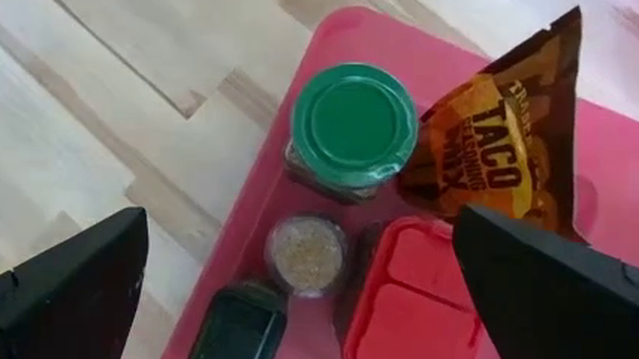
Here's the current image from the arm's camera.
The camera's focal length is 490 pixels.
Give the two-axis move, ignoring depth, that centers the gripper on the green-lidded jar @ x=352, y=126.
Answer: Right 1.9 centimetres, then up 0.3 centimetres
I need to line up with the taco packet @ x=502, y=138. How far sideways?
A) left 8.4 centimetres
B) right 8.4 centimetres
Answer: B)
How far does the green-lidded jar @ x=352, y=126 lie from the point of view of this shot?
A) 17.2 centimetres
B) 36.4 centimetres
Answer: A)
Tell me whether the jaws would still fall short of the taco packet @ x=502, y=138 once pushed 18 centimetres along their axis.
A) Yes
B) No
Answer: B)
